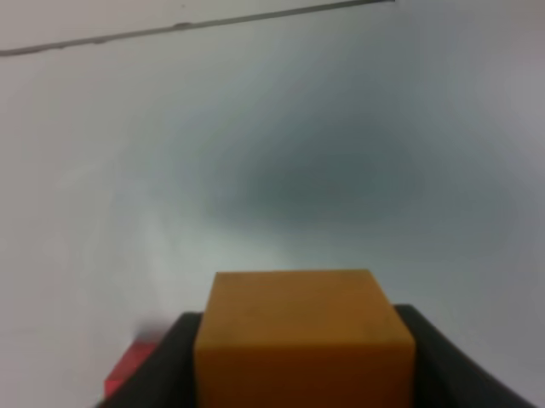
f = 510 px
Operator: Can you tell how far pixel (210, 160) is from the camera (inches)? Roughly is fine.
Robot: 9
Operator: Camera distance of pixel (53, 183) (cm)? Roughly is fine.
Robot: 25
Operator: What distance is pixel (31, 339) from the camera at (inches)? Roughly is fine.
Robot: 10
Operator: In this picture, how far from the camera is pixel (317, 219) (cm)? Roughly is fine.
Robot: 23
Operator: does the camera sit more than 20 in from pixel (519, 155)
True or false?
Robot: False
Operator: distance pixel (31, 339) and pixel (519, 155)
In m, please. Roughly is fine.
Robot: 0.24
